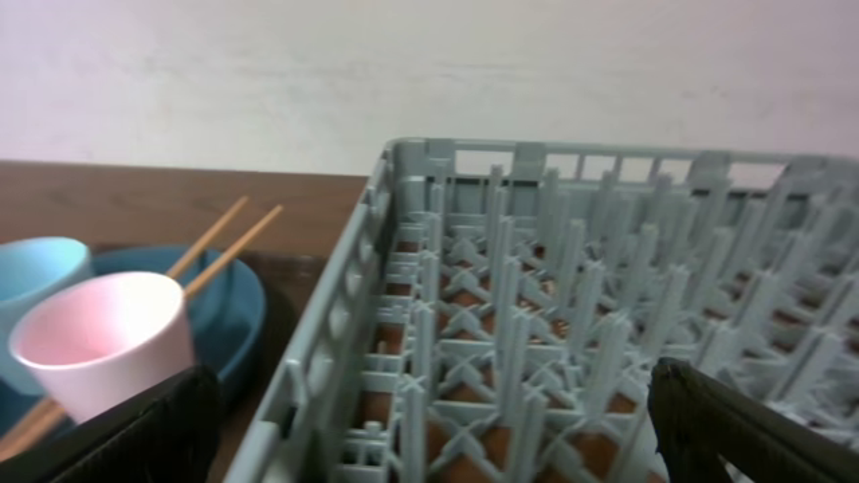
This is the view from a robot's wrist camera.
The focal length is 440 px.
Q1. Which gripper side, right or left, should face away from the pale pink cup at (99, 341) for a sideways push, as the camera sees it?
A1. Right.

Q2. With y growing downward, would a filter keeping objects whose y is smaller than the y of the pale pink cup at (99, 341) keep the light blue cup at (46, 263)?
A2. Yes.

